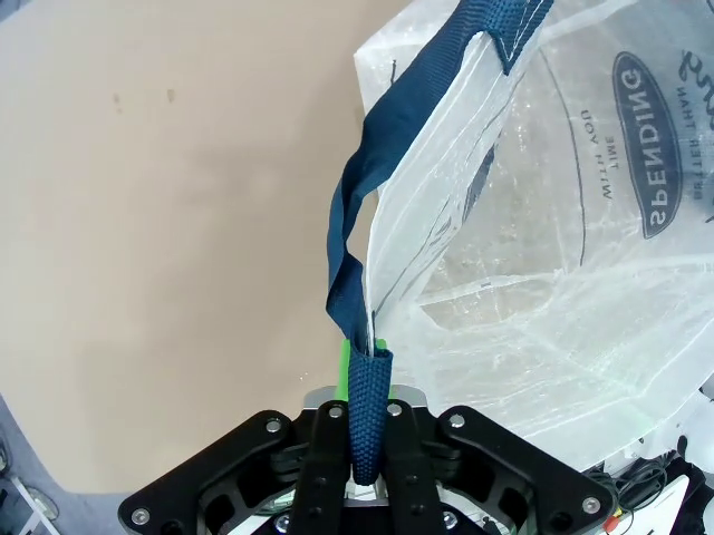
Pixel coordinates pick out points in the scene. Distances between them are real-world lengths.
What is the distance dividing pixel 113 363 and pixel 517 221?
0.436 m

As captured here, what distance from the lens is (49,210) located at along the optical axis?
325 mm

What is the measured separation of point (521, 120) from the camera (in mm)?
335

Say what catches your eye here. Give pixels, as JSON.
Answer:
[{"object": "navy strap handle", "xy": [368, 190]}]

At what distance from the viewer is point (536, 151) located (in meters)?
0.338

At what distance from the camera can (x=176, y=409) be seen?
0.390m

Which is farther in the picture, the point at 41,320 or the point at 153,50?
the point at 41,320

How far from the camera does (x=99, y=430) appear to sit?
0.388 meters

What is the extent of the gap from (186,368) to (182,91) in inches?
10.55

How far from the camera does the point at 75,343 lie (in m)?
0.361

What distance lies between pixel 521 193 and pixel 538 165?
0.102 feet

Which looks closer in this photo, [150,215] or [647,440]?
[150,215]

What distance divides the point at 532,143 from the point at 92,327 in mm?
474

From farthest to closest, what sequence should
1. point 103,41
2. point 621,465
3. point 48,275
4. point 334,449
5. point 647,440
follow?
point 621,465
point 647,440
point 48,275
point 103,41
point 334,449

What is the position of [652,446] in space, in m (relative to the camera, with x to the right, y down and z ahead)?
(0.566, 0.332, 0.576)

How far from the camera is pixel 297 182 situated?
34.7 centimetres

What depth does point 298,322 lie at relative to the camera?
379 mm

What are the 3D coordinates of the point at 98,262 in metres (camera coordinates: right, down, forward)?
(-0.254, -0.010, 0.344)
